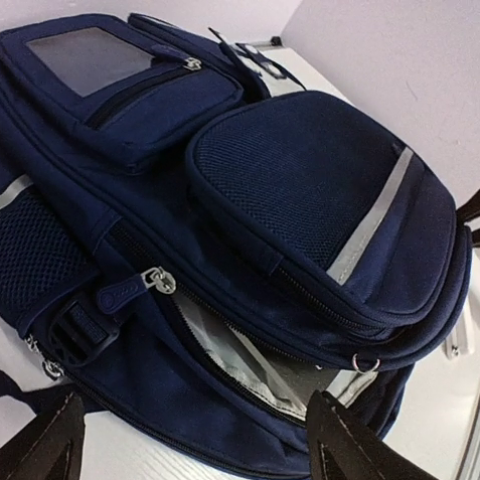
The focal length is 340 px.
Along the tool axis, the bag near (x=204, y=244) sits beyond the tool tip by 7.9 centimetres.
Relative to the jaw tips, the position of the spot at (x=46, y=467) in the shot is lower.
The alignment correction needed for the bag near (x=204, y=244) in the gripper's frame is 0.2 centimetres right and 1.5 centimetres up.
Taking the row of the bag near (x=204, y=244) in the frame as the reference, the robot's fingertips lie below it.
